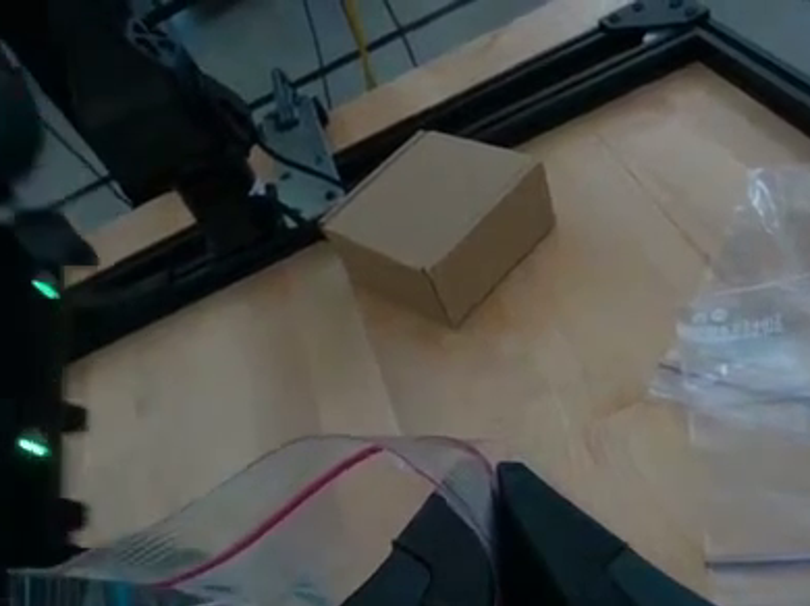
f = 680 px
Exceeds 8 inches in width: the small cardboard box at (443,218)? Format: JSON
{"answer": false}

